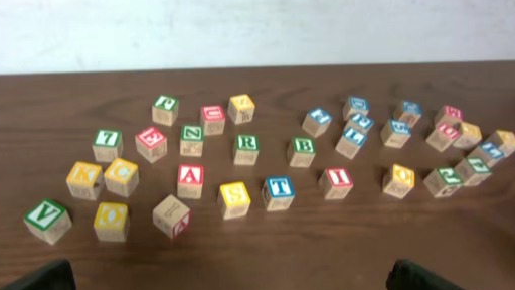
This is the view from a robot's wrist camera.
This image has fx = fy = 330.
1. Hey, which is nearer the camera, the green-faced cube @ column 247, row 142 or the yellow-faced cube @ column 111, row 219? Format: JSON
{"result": "yellow-faced cube"}
